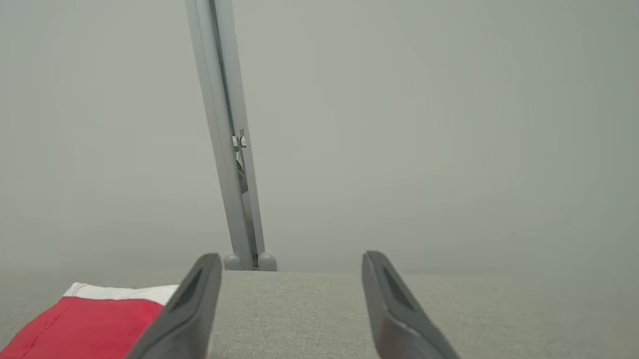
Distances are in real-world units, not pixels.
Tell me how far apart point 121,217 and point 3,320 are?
432 mm

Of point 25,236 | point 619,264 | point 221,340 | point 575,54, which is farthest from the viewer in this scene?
point 25,236

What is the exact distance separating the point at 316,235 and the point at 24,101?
2.179ft

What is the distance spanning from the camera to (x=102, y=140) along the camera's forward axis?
693mm

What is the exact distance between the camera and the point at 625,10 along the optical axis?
0.517 meters

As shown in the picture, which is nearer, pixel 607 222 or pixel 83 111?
pixel 607 222

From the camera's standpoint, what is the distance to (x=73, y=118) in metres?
0.686

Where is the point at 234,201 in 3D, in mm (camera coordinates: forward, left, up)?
(704, 174, -46)

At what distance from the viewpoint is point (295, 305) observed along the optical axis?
34.8 centimetres

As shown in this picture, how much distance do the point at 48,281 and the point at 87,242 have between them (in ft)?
1.332

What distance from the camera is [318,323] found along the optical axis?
1.033ft

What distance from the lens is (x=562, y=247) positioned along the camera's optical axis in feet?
2.042

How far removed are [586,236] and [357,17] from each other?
51.9 centimetres

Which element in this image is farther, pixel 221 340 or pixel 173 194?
pixel 173 194

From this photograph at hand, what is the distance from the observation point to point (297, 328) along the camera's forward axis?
0.308 meters

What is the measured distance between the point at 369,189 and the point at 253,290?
1.097 ft

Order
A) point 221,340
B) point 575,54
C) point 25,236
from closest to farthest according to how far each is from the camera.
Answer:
point 221,340, point 575,54, point 25,236

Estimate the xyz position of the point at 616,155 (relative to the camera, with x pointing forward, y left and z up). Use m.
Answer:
(0.568, -0.448, 0.036)

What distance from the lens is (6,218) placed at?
0.791 metres

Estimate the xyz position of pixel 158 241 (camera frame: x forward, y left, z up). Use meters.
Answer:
(0.750, 0.365, -0.138)

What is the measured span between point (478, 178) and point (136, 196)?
0.666 meters

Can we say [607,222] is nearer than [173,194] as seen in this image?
Yes

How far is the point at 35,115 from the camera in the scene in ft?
2.278
